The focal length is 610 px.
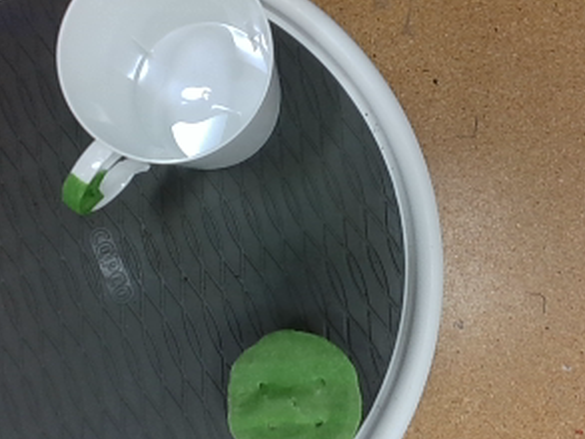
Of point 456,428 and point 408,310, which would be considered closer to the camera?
point 408,310

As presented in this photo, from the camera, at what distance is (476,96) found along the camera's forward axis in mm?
456

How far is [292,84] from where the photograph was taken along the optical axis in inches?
11.21

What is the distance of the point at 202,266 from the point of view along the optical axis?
0.933 ft

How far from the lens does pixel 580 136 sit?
0.453 metres

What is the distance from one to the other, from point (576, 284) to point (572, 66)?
0.161 m

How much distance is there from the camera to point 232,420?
0.240 meters

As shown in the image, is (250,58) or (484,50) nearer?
(250,58)

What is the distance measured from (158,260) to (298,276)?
0.215ft

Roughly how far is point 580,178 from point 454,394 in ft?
0.602

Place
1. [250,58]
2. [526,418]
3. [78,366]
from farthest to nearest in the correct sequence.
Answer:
1. [526,418]
2. [78,366]
3. [250,58]

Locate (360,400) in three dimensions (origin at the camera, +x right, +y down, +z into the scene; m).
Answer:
(0.026, 0.070, 0.238)

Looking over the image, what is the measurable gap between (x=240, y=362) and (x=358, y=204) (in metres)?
0.090

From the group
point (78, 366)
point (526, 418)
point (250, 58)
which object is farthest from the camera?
point (526, 418)

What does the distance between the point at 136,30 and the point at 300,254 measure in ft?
0.389

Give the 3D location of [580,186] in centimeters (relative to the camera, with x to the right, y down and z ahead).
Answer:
(21.2, -2.4, 45.2)

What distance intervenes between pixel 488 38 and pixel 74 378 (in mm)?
366

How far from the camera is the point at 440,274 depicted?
0.267 m

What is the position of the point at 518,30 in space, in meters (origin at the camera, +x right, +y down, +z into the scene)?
(0.168, -0.141, 0.457)

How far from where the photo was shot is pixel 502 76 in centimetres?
45.6

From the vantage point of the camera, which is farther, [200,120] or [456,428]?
[456,428]

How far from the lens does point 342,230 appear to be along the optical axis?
0.281 meters

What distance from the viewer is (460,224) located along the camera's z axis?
17.84 inches
